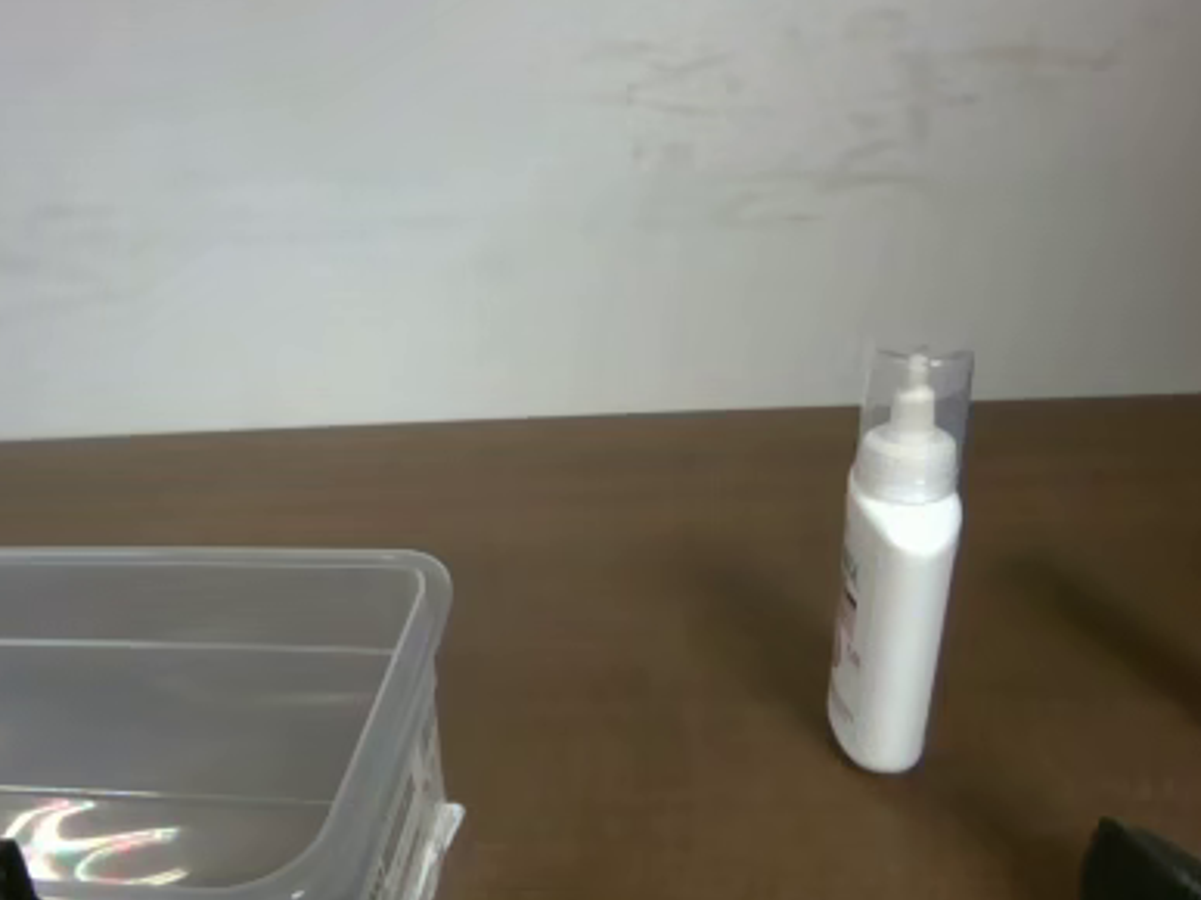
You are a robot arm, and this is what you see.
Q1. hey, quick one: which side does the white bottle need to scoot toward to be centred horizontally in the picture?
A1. left

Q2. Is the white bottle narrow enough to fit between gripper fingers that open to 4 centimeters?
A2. yes

